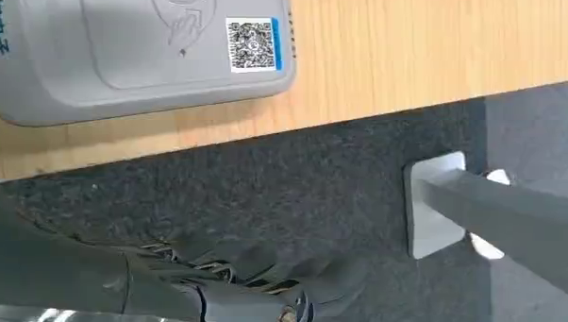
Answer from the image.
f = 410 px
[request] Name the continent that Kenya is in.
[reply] Kenya is in Africa.
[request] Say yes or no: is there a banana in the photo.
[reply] No, there isn't.
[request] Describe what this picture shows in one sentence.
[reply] A grey plastic device with a QR code sits on a light wooden surface, above a dark carpeted floor with a grey post on a flat base and a dark mechanical gripper in view.
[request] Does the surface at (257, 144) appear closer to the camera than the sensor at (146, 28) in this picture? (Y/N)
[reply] N.
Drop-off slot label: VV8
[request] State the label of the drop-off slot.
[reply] VV8
